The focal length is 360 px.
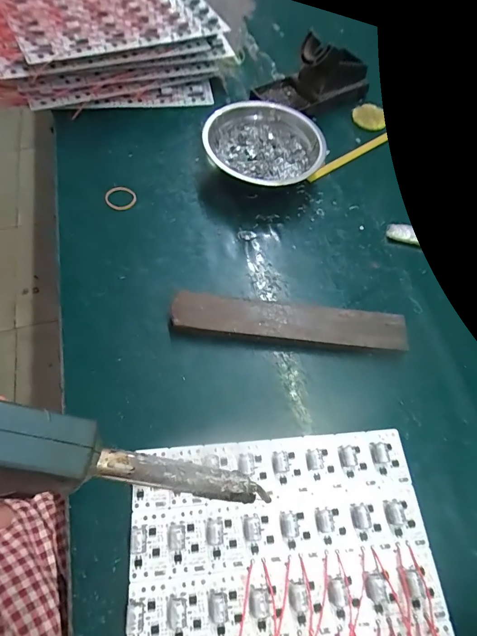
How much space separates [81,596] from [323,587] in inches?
6.10

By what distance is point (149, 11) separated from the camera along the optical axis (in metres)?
0.40

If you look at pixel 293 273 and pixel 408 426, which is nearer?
pixel 408 426

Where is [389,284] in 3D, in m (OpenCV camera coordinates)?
(0.146, -0.033, 0.348)

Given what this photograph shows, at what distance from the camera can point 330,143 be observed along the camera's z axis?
428mm

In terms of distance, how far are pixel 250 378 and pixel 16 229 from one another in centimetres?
131.4

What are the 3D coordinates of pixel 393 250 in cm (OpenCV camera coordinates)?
(15.9, -6.9, 36.9)

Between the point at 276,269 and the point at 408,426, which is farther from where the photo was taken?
the point at 276,269

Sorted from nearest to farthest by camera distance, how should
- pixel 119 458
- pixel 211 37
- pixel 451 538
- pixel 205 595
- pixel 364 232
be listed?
pixel 119 458, pixel 205 595, pixel 451 538, pixel 364 232, pixel 211 37

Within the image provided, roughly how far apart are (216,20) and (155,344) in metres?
0.38

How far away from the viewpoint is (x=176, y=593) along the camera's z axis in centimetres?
22.9

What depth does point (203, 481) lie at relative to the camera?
183mm

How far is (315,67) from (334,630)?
0.52 m

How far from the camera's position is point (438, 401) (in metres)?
0.30

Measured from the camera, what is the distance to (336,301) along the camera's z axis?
0.34 metres

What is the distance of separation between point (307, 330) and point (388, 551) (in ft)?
0.55

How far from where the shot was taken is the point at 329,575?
23.9 cm

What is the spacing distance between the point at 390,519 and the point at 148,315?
0.24 m

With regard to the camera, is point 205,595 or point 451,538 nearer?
point 205,595

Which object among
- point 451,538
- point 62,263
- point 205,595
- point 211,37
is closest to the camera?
point 205,595

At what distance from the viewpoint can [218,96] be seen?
451 mm

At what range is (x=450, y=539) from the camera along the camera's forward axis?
25.7 centimetres

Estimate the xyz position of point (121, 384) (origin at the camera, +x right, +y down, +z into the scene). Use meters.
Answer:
(-0.094, 0.054, 0.290)
